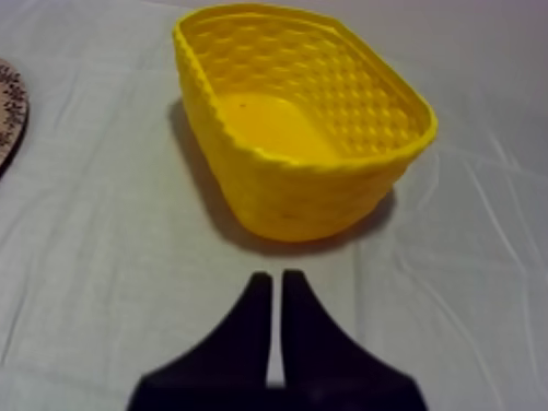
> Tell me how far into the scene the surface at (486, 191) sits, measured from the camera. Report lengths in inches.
Somewhere near 17.3 inches.
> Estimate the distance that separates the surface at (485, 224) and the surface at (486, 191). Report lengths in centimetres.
About 5.7 centimetres apart.
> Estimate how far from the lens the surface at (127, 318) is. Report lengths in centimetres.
The camera is 25.9 centimetres from the surface at (127, 318).
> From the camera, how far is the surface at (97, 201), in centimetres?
The camera is 31.4 centimetres from the surface at (97, 201).
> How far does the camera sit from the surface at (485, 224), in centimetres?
I'd estimate 40.3 centimetres.
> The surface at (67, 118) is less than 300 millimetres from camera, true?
No.
